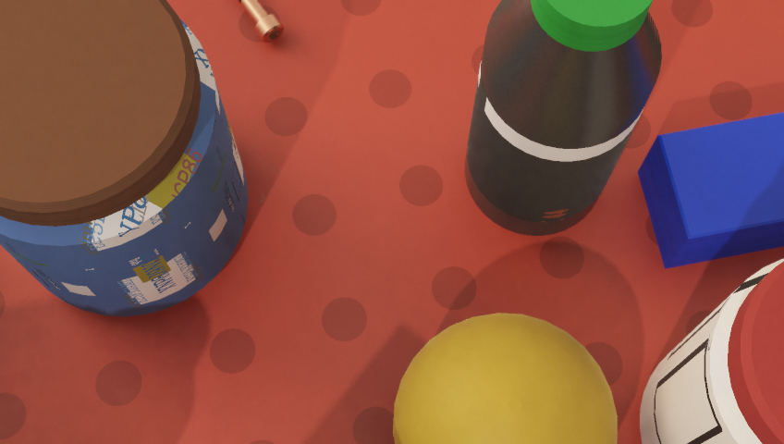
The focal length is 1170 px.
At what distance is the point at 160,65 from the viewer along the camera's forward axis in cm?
30.9

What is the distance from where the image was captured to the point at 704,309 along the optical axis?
395 millimetres

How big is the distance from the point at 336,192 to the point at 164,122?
113 millimetres

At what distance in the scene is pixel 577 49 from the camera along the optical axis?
0.293m

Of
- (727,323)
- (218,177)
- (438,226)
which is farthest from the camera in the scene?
(438,226)

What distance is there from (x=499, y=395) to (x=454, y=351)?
0.020 metres

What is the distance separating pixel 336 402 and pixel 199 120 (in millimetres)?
113

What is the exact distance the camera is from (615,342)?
0.391m

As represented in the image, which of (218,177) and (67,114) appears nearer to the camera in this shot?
(67,114)

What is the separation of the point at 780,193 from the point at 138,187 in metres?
0.201

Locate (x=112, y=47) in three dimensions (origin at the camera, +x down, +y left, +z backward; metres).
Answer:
(-0.046, 0.074, -0.311)

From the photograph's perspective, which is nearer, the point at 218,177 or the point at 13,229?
the point at 13,229

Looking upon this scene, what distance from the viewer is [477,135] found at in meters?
0.364

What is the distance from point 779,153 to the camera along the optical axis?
1.233 feet

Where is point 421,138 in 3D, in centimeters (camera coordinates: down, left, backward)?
(-3.0, -1.0, -41.5)

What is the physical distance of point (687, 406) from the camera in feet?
1.040

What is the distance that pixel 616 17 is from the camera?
281mm

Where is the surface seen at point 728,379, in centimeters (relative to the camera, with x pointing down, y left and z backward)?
(3.9, -8.3, -29.0)

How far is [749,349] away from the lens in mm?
275

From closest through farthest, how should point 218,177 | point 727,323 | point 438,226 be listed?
point 727,323 → point 218,177 → point 438,226

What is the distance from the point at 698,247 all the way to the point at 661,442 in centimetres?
6.7

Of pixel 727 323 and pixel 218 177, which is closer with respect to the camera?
pixel 727 323

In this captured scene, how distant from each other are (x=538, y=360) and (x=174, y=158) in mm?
114
